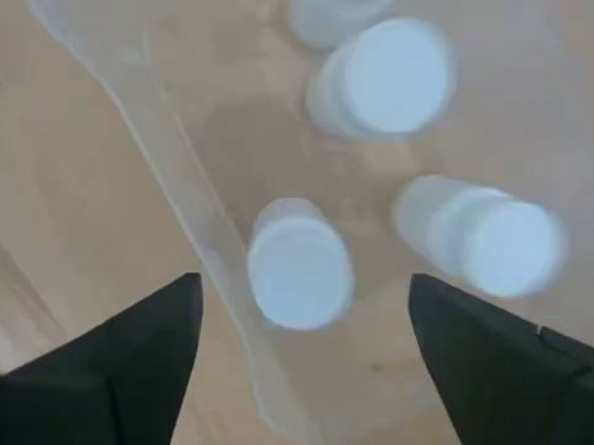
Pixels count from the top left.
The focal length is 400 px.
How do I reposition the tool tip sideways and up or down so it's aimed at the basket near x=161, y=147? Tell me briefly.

Jog 6.4 centimetres to the left and 1.8 centimetres up.

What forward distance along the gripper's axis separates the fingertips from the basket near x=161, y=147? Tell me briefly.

It's 11.2 centimetres.

